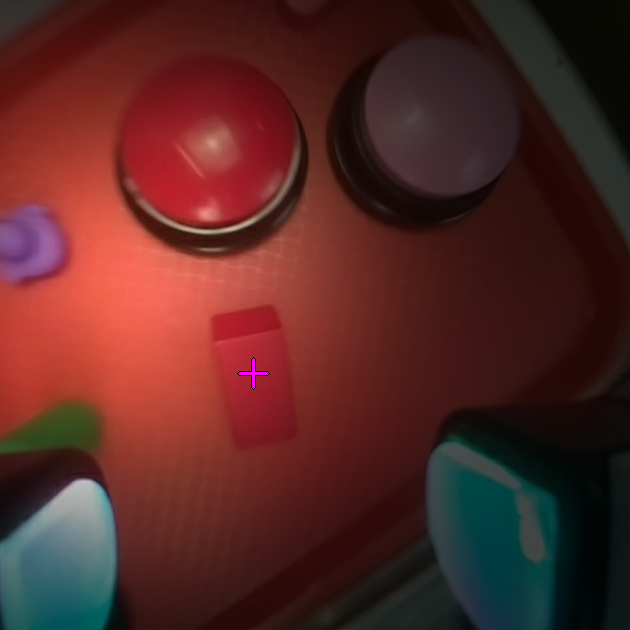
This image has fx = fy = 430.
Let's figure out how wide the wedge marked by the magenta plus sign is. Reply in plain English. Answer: Measured across, the wedge marked by the magenta plus sign comes to 3.1 centimeters.
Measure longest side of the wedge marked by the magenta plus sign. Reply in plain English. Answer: Measured end to end, the wedge marked by the magenta plus sign is approximately 6.5 centimeters.
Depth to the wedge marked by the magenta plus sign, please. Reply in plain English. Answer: The distance between the camera and the wedge marked by the magenta plus sign comes out to 19.3 centimeters.
